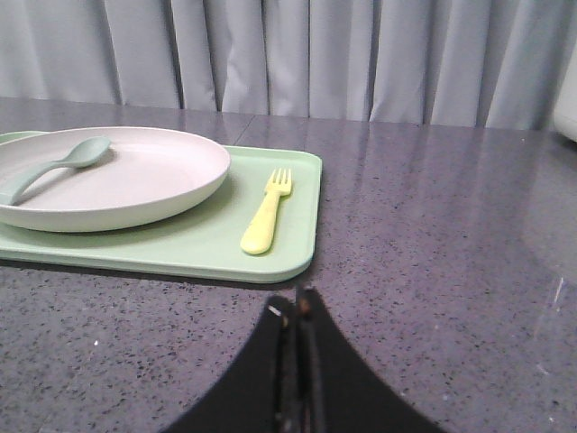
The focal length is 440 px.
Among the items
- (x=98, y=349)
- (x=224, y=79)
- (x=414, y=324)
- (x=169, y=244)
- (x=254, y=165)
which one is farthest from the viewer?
(x=224, y=79)

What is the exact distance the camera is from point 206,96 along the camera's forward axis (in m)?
0.756

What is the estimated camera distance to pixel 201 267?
280 mm

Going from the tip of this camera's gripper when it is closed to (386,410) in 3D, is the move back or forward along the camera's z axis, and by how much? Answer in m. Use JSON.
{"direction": "back", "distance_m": 0.052}

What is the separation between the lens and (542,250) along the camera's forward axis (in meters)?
0.351

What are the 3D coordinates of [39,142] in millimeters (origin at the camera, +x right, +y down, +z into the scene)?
(-252, -64, 459)

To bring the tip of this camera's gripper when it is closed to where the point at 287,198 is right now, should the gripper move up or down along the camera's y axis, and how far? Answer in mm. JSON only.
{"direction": "up", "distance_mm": 39}

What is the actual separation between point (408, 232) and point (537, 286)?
100 millimetres

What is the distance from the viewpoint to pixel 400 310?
0.272 metres

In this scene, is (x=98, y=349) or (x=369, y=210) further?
(x=369, y=210)

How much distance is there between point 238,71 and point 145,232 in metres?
0.455

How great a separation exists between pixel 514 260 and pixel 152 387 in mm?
268

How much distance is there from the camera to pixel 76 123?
0.631 m

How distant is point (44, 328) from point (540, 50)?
2.408 ft

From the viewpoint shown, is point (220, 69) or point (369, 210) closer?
point (369, 210)

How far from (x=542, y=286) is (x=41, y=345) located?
309 mm

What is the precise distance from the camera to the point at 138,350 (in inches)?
9.14

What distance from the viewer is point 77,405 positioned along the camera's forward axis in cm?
20.0

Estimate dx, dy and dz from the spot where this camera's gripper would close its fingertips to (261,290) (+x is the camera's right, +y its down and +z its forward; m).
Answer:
(-0.018, 0.022, 0.169)

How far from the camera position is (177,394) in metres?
0.208

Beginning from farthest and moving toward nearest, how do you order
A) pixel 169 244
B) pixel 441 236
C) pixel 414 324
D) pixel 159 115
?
pixel 159 115 > pixel 441 236 > pixel 169 244 > pixel 414 324

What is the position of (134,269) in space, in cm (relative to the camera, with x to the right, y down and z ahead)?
(-9.7, 4.1, 28.8)

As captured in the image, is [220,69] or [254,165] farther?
[220,69]

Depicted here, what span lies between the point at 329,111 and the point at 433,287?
490 millimetres

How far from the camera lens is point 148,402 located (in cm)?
20.3

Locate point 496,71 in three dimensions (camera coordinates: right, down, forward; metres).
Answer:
(0.328, -0.209, 0.697)

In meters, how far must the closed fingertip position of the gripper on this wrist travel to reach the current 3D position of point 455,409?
0.133
